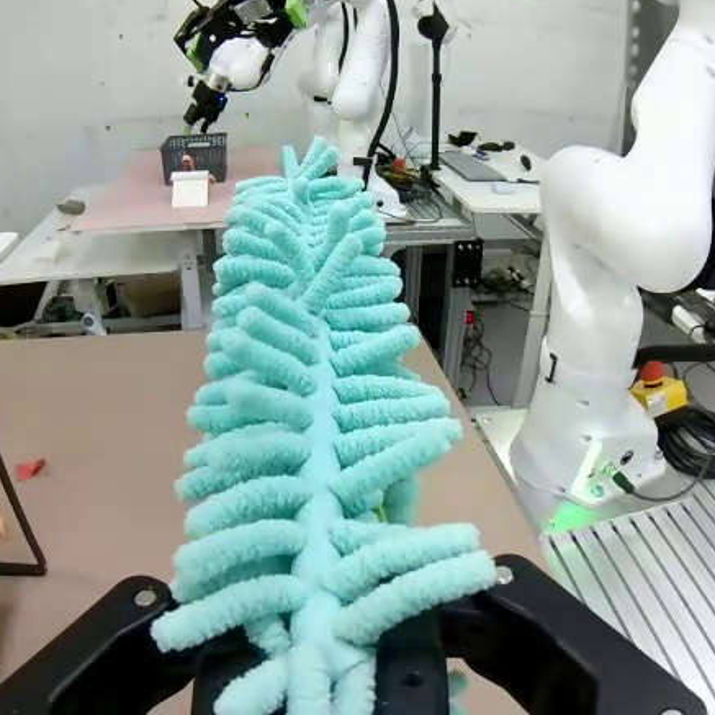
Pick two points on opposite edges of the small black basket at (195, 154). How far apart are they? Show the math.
True size ≈ 20.4 cm
Edge pixels: (161, 159), (226, 157)
Size in the image = √((226 - 161)² + (159 - 157)²) = 65 px
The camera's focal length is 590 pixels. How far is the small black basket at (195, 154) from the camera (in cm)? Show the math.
Depth = focal length × true size / size in the image = 590 × 20.4 / 65 = 185.2 cm
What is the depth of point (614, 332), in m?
0.561
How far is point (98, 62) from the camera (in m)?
2.782
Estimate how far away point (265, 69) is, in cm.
156.9
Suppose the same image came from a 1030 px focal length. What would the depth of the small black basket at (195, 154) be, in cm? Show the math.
Depth = focal length × true size / size in the image = 1030 × 20.4 / 65 = 323.3 cm
